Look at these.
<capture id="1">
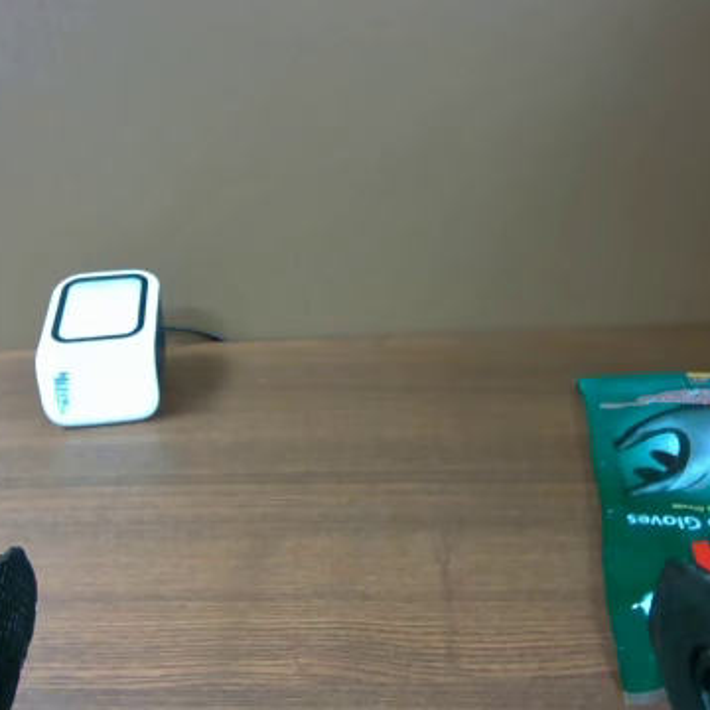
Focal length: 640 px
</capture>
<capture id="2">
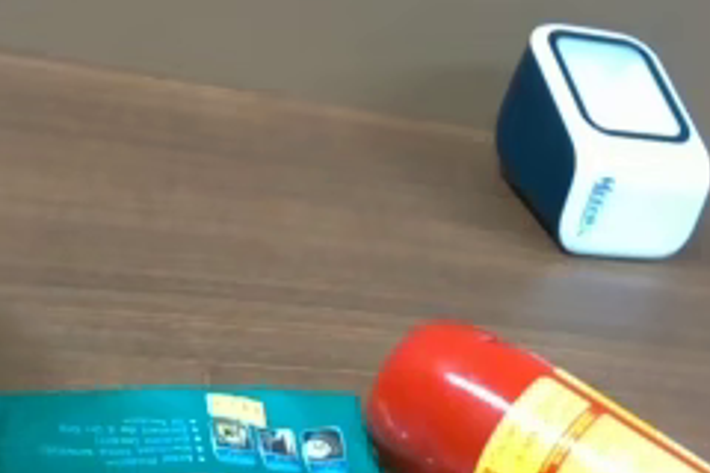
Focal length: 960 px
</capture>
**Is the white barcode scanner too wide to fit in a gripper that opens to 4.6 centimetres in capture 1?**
Yes.

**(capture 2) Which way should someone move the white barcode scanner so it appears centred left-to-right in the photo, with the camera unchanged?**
Left.

